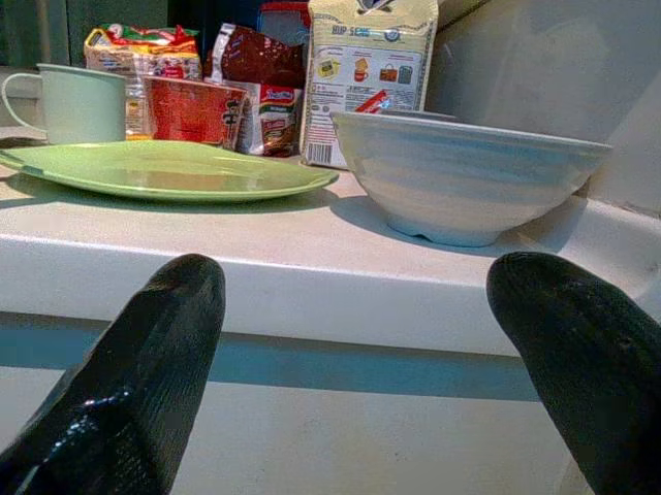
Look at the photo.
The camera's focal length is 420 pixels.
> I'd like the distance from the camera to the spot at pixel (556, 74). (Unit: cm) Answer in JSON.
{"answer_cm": 30.4}
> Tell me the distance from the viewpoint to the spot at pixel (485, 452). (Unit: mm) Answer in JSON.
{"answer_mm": 249}
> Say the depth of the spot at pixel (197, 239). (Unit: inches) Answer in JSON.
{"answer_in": 8.0}
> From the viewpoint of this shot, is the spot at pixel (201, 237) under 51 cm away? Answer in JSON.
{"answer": true}
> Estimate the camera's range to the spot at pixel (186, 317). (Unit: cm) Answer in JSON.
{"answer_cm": 7.6}
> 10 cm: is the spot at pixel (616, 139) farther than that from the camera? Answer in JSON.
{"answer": true}
